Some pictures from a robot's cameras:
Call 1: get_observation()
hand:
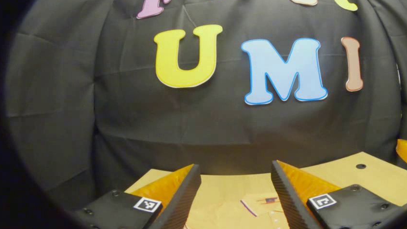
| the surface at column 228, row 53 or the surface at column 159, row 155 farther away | surface at column 159, row 155 |
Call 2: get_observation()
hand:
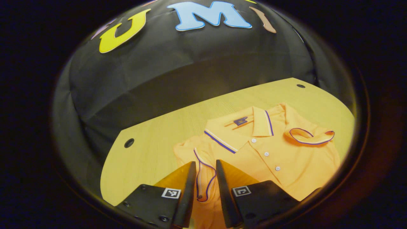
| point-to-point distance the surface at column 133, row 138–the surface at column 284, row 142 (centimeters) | 48.4 |
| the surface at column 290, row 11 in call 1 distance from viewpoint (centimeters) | 52.5 |
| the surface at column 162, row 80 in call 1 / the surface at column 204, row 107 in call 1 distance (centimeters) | 24.8 |
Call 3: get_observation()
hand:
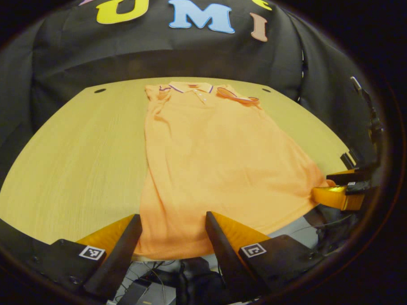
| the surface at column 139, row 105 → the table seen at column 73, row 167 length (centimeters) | 26.8 |
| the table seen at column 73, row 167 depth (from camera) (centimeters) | 17.3 |
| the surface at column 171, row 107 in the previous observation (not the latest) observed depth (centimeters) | 43.8 |
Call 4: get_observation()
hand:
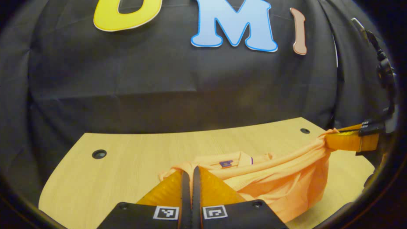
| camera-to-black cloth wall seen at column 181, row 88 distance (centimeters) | 50.6 |
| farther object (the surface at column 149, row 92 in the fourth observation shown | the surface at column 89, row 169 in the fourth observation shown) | surface at column 149, row 92 in the fourth observation shown |
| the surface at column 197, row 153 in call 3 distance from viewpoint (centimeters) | 24.3 |
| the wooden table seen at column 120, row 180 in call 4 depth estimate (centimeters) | 28.8 |
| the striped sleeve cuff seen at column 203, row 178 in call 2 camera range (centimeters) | 14.8 |
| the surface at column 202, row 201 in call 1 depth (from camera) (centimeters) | 50.6 |
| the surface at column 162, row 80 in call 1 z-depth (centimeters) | 70.6 |
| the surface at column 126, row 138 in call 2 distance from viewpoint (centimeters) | 34.3 |
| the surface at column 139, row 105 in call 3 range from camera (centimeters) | 36.1 |
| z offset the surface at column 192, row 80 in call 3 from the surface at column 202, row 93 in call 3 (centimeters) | 17.5 |
